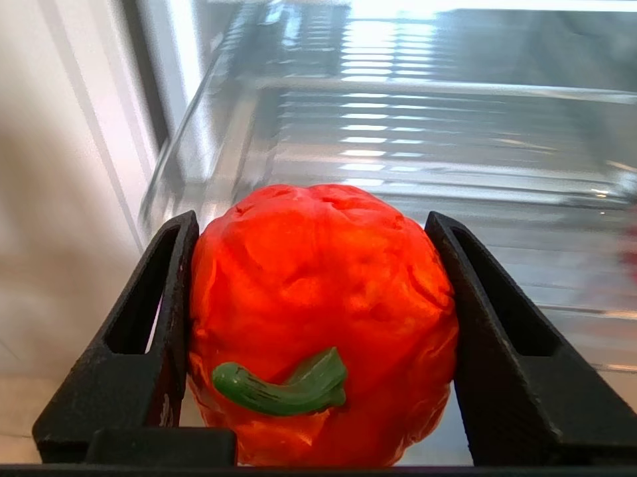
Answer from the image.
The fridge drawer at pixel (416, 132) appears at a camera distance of 503 millimetres.
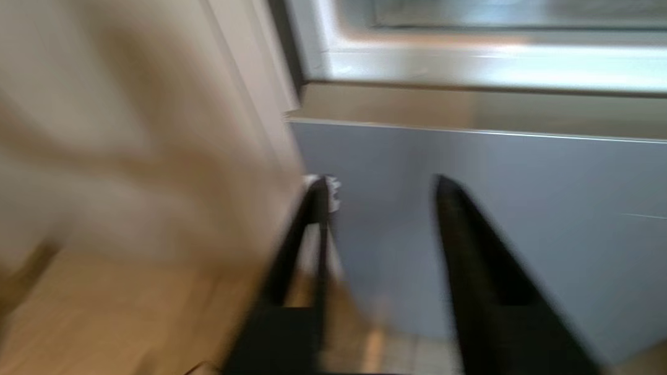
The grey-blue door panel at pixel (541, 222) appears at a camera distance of 493 millimetres.
